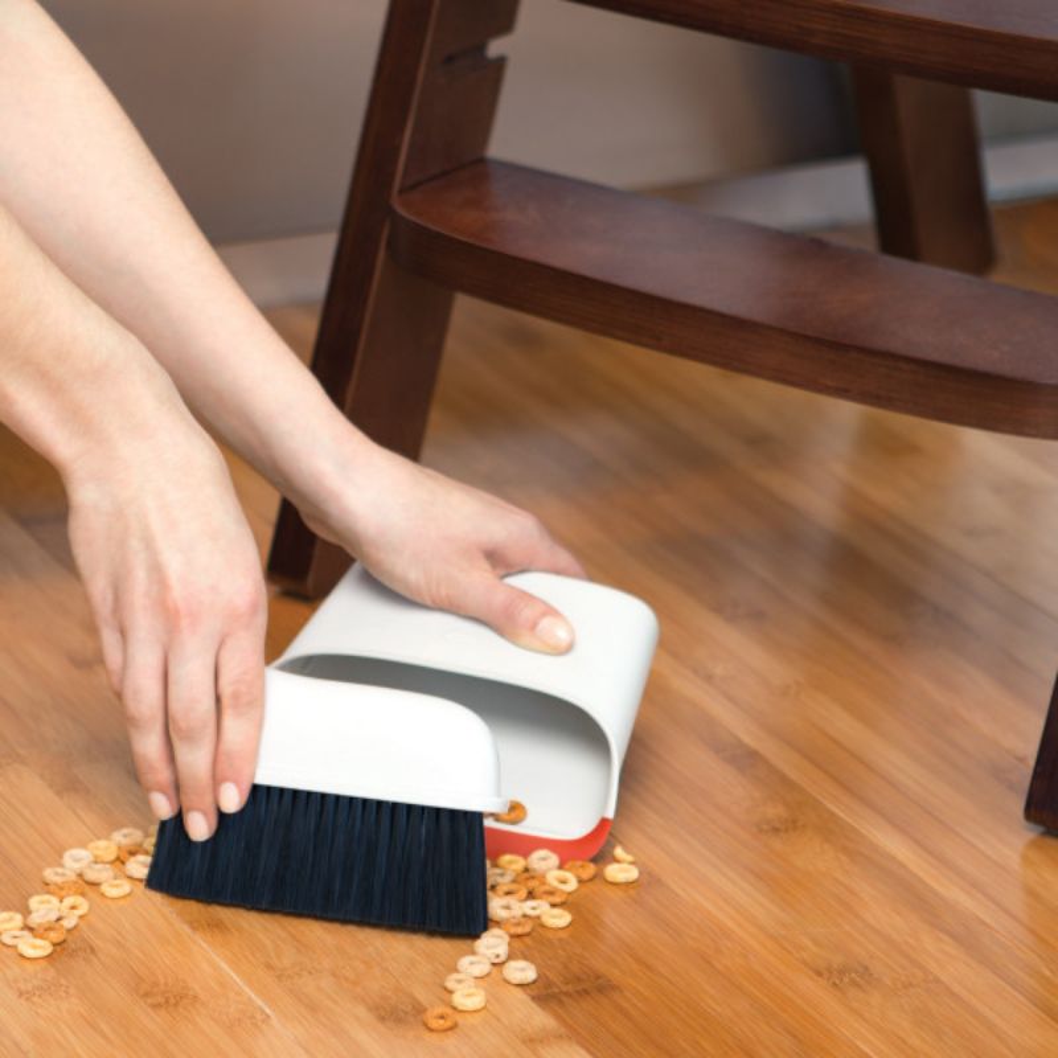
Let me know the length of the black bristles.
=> Best guess, 0.14 m.
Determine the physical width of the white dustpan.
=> About 0.16 m across.
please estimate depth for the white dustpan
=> It's 1.29 m away.
